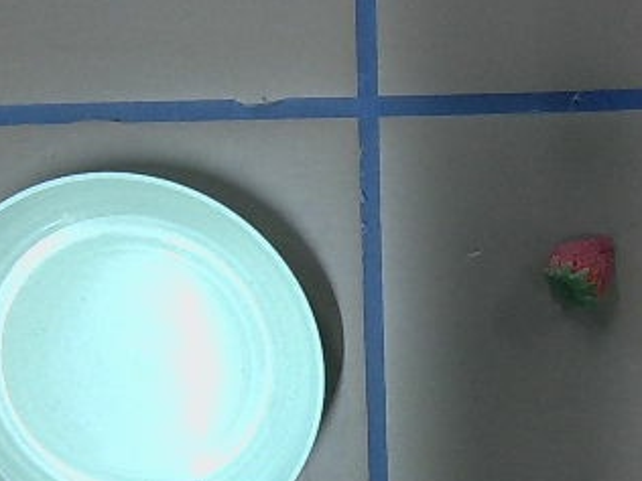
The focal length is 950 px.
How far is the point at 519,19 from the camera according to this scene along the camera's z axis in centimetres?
44.2

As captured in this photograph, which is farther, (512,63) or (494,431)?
(494,431)

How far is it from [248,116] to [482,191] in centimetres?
11.8

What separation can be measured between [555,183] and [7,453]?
306mm

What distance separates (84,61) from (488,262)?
0.22 metres

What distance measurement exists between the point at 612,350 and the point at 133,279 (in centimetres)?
24.0

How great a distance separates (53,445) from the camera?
19.53 inches

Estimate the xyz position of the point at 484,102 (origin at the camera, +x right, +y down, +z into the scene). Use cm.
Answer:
(7.8, -6.6, 45.0)

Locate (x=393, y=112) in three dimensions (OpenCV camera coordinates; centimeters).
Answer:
(3.5, -6.1, 45.6)

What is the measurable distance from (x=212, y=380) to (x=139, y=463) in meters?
0.06

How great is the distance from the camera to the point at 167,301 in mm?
478

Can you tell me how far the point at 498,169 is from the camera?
1.492 feet

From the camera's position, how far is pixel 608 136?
1.465 ft

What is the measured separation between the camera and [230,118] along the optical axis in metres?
0.47

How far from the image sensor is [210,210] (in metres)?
0.46

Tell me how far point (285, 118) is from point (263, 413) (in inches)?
5.77

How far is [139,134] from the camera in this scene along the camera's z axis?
471 millimetres

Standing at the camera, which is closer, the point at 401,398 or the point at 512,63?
the point at 512,63

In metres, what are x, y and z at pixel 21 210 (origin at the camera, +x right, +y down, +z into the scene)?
(-0.141, -0.014, 0.467)

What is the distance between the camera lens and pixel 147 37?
46.3 cm
